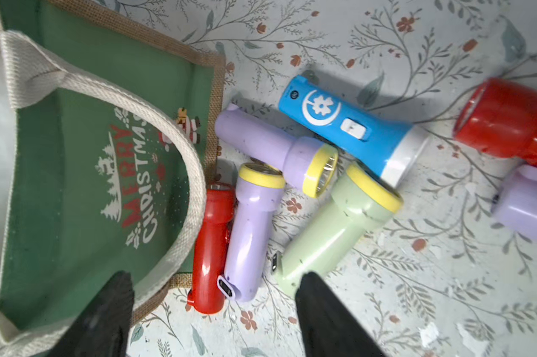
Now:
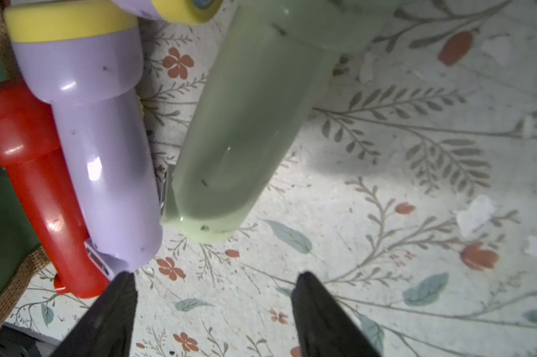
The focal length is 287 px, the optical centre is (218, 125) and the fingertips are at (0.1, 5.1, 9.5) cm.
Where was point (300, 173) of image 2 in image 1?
[342, 280]
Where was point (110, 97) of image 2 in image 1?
[267, 211]
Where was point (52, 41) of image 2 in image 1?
[257, 184]
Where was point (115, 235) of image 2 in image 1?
[242, 275]
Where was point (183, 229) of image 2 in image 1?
[280, 283]
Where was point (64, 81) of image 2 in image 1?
[253, 197]
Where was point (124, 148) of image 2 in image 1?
[262, 235]
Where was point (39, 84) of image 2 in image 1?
[240, 194]
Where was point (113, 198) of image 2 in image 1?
[248, 256]
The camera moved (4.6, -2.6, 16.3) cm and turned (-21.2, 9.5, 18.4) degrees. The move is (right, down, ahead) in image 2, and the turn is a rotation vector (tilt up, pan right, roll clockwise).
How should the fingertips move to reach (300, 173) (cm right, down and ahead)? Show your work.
In image 1: (342, 280)
Lens distortion: small, but non-square pixels can throw off triangulation
Depth by eye: about 12.7 cm
Right of the camera = (x - centre x) * depth / focal length = (300 - 218) * 12.7 / 287 = 3.6 cm
Down from the camera = (y - centre y) * depth / focal length = (173 - 125) * 12.7 / 287 = 2.1 cm
From the fingertips = (right, down, depth) - fingertips = (3.6, 2.1, 12.7) - (0.1, 5.1, 9.5) = (3.5, -3.0, 3.2) cm
Between the fingers? no
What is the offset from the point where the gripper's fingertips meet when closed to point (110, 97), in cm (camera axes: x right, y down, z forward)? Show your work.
In image 1: (267, 211)
Lens distortion: small
Corrected for the turn = (267, 211) rotated by (21.2, -9.5, -18.4) degrees = (225, 92)
Parallax in x = 225 - 110 = 115 px
Pixels from centre = 225 - 218 = 7 px
Depth = (focal length * move right - pixels from centre * move ahead) / parallax = (287 * 4.6 - 7 * 16.3) / 115 = (1320.2 - 114.1) / 115 = 1206.1 / 115 = 10.5 cm
Right of the camera = (x - centre x) * depth / focal length = (110 - 218) * 10.5 / 287 = -4.0 cm
Down from the camera = (y - centre y) * depth / focal length = (97 - 125) * 10.5 / 287 = -1.0 cm
From the fingertips = (right, down, depth) - fingertips = (-4.0, -1.0, 10.5) - (0.1, 5.1, 9.5) = (-4.1, -6.1, 1.0) cm
Between the fingers? no
